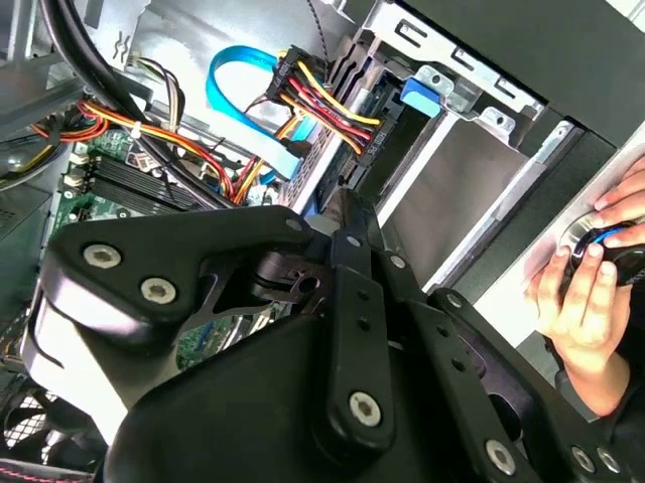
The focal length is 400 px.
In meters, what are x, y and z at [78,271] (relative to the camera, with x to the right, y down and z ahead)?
(-0.041, 0.005, 0.066)

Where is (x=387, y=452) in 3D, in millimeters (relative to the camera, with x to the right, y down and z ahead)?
(11, 36, 67)

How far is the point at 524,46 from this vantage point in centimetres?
14.6

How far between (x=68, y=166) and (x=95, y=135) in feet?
0.197

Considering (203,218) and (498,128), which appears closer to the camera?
(203,218)

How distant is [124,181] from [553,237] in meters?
0.414

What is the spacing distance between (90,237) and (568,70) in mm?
171

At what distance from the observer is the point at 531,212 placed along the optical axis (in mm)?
183

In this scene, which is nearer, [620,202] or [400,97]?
[400,97]

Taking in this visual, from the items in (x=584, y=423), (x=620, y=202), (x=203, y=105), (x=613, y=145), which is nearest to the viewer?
(x=584, y=423)

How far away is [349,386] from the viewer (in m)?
0.066

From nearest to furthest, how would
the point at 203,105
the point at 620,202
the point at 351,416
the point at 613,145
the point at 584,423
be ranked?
the point at 351,416, the point at 584,423, the point at 613,145, the point at 203,105, the point at 620,202

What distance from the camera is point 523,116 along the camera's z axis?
17.0 centimetres

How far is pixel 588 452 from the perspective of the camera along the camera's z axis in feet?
0.267

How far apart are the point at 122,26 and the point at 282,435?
256 millimetres

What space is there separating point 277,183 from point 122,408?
0.228 meters

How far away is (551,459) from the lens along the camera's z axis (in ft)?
0.263

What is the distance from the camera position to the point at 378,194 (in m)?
0.197

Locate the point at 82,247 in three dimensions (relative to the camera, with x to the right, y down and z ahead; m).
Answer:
(-0.043, 0.001, 0.071)

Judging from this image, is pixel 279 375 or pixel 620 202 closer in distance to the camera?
pixel 279 375

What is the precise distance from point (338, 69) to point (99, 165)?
202 millimetres

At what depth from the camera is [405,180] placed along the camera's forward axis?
192mm

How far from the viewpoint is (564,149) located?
0.560 ft
